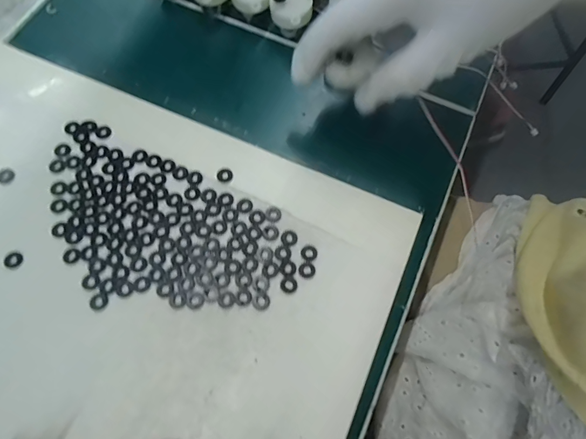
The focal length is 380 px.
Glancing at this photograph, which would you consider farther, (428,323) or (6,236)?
(428,323)

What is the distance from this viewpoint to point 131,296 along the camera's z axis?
0.751 ft

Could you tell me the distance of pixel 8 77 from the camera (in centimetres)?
28.2

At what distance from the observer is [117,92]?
279 mm

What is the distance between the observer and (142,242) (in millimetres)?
241

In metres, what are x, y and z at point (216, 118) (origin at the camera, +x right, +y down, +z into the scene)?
(-0.055, -0.073, 0.276)

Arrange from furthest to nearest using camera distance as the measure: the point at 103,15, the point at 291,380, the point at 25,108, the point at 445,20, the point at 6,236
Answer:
the point at 103,15
the point at 25,108
the point at 6,236
the point at 291,380
the point at 445,20

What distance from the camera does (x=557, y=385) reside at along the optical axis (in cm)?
22.0

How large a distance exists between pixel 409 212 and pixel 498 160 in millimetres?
1266

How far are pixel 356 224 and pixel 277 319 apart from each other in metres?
0.08

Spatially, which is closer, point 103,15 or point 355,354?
point 355,354

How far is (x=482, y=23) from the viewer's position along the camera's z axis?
191 mm

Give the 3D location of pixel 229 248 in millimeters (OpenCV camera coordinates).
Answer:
(-40, 19, 241)

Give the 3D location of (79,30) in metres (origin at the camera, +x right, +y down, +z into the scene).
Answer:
(-0.168, -0.149, 0.300)

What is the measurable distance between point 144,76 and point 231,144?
0.09m

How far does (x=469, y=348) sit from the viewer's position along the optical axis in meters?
0.33

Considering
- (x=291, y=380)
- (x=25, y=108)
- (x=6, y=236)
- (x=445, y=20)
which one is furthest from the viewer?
(x=25, y=108)

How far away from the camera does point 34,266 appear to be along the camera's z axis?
0.766ft

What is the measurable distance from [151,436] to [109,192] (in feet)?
0.49

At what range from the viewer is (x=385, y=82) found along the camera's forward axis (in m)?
0.23

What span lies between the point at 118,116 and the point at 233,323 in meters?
0.17

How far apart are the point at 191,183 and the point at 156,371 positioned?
118mm

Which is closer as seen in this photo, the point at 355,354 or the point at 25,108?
the point at 355,354
